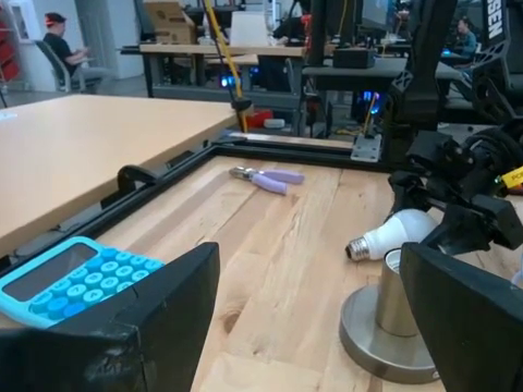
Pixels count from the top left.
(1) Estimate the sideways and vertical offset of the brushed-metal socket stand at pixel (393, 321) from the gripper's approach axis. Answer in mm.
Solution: right 80mm, down 136mm
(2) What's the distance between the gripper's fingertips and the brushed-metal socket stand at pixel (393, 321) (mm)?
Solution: around 210mm
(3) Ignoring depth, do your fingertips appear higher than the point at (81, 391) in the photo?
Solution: yes
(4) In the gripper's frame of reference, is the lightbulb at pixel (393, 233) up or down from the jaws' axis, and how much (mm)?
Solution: down 120mm
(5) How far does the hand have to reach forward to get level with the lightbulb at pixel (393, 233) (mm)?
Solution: around 270mm
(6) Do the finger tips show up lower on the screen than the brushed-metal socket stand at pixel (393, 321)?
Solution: no
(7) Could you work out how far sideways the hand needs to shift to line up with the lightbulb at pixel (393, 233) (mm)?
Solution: right 117mm
